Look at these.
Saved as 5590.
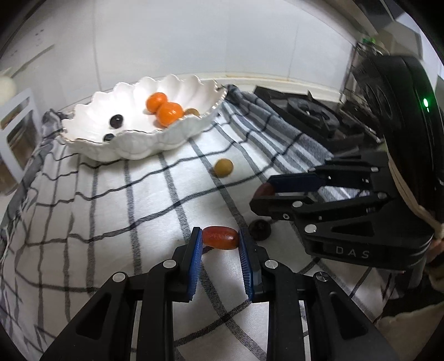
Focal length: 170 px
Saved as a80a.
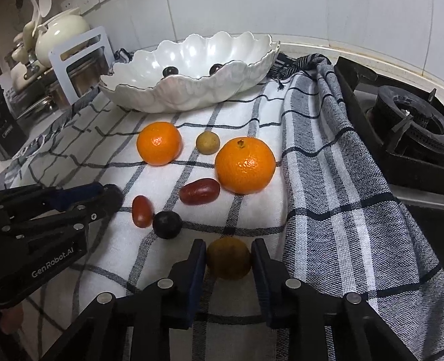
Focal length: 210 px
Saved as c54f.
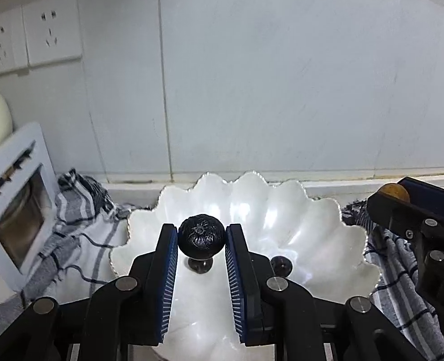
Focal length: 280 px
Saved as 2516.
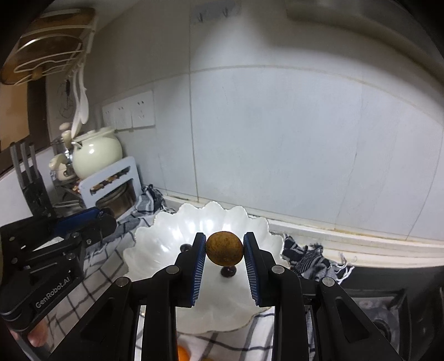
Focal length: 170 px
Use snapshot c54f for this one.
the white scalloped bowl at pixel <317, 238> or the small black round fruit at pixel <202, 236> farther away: white scalloped bowl
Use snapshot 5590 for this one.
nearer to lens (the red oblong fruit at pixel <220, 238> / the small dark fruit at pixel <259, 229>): red oblong fruit
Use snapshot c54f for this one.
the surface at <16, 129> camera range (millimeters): 348
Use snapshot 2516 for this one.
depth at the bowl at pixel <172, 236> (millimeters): 349
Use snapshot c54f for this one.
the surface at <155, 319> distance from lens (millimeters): 72
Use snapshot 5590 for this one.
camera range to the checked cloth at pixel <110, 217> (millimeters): 159
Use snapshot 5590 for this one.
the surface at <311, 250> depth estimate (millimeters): 84
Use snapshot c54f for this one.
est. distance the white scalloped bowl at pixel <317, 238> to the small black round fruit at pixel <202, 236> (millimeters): 272
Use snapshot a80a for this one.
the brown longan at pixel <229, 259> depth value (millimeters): 107
